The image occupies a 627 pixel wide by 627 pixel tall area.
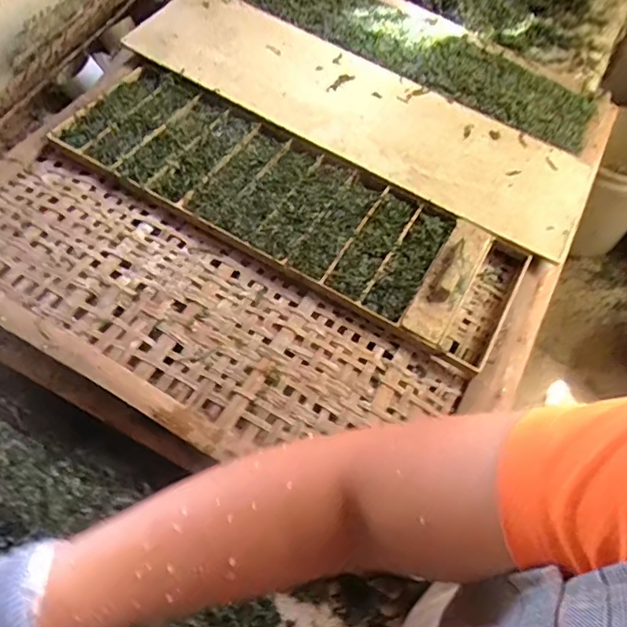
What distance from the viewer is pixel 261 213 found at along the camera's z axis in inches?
29.81

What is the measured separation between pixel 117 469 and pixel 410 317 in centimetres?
41.5

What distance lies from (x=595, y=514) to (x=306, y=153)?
722 mm

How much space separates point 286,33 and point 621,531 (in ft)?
3.007

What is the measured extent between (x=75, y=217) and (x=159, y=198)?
12.0cm

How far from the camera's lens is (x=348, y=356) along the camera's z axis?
0.686 metres

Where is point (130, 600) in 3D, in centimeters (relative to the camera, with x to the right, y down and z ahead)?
(-9.4, 14.8, 27.0)

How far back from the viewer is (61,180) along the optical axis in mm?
768

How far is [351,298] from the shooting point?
0.711m

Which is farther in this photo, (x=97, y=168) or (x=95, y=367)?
(x=97, y=168)

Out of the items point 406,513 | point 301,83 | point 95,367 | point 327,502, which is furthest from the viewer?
point 301,83

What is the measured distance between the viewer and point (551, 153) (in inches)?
34.34

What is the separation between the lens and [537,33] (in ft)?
3.389

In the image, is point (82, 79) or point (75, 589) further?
point (82, 79)

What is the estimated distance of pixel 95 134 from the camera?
2.610 ft

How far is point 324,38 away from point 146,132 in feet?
1.205

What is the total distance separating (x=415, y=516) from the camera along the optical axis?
0.243 metres

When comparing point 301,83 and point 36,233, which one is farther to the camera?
point 301,83

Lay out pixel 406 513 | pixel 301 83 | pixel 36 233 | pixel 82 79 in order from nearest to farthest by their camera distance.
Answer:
1. pixel 406 513
2. pixel 36 233
3. pixel 301 83
4. pixel 82 79

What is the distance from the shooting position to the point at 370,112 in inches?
33.34

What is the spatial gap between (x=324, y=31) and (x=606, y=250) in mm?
1270

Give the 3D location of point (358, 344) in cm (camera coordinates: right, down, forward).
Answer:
(5.9, 4.1, 69.8)

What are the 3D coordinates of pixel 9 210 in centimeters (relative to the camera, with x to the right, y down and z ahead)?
(-42.6, -14.4, 73.8)
